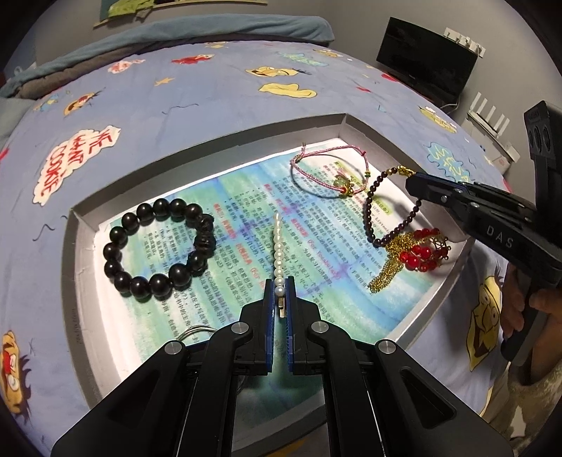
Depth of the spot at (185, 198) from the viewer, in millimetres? 164 mm
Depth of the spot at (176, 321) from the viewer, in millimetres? 112 mm
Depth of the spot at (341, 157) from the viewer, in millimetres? 216 mm
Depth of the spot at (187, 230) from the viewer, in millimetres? 149 mm
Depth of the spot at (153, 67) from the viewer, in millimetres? 396 mm
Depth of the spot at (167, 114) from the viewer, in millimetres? 242 mm
